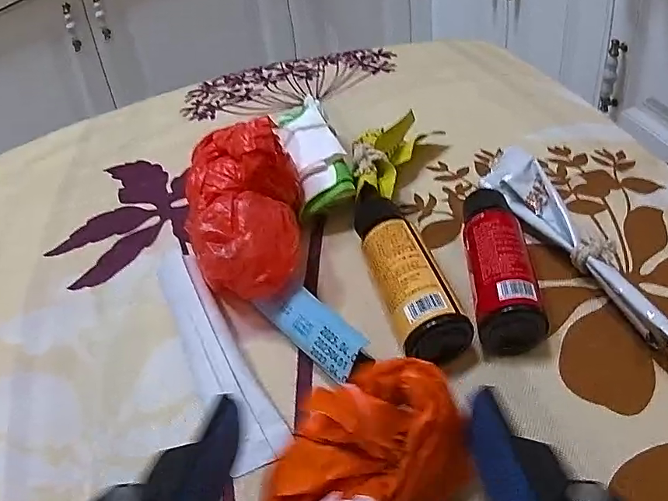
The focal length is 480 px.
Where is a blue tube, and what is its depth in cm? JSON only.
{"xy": [322, 333], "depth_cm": 15.3}
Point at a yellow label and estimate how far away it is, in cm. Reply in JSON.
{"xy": [411, 279], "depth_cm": 15.7}
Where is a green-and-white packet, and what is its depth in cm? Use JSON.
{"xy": [322, 154], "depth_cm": 20.7}
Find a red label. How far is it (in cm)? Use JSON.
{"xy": [504, 272], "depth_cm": 15.3}
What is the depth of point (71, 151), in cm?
31.1
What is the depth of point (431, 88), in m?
0.308
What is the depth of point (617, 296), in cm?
15.5
